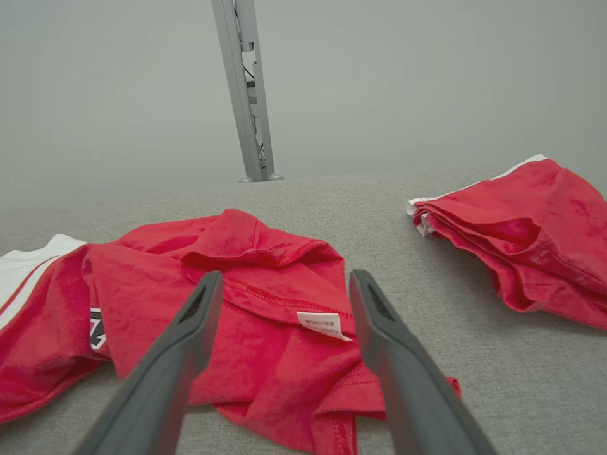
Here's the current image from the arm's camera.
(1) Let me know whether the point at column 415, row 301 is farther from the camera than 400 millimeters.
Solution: No
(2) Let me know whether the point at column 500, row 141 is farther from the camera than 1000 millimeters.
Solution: No
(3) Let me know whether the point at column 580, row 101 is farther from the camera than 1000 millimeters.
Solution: No
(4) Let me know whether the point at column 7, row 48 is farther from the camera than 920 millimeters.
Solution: No
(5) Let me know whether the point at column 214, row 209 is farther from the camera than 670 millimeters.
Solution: No
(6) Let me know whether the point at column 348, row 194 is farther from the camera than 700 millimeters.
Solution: No
